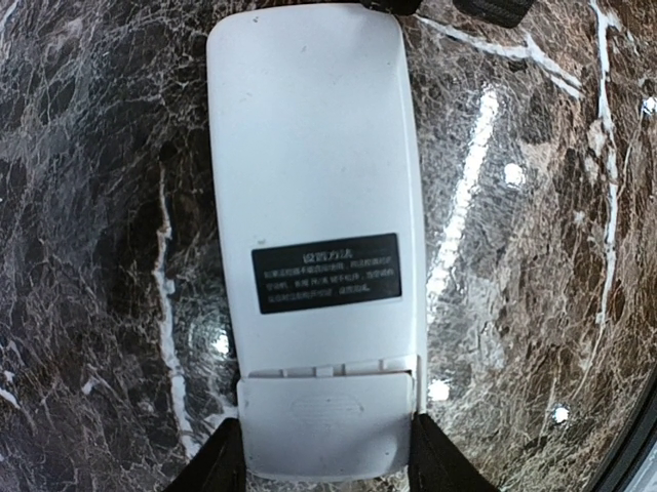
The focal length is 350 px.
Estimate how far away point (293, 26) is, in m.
0.079
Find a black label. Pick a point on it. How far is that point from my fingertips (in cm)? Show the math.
Where the fingertips would meet: pixel (328, 433), depth ≈ 9.2 cm
Black label: pixel (324, 274), depth ≈ 8.8 cm
Ahead = object depth − fingertip depth = 8.8 − 9.2 = -0.4 cm
Right of the fingertips ≈ -0.1 cm
Down from the fingertips ≈ -4.7 cm
Straight-line distance = √(ahead² + right² + down²) = √((-0.4)² + (-0.1)² + (-4.7)²) = 4.7 cm
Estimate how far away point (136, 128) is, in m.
0.098
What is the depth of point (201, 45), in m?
0.096
